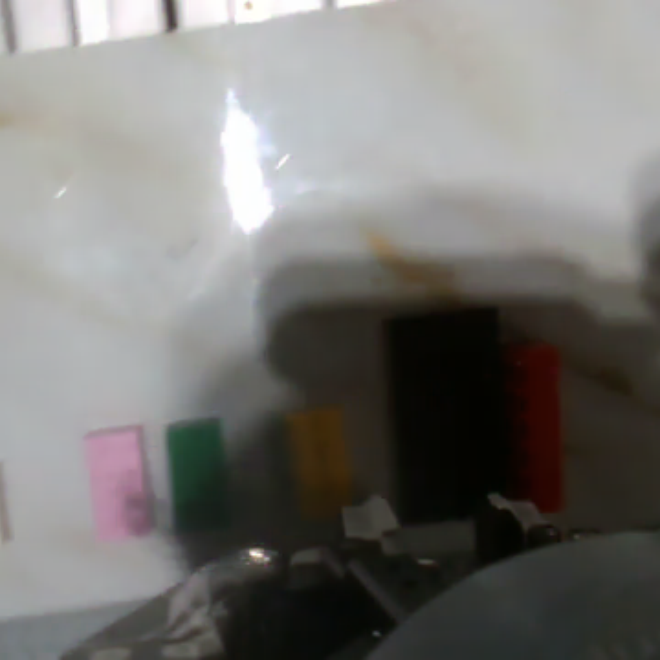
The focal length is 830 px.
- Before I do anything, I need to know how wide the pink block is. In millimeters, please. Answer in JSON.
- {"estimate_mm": 16}
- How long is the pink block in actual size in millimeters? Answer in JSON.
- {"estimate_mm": 33}
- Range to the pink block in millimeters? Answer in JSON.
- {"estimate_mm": 247}
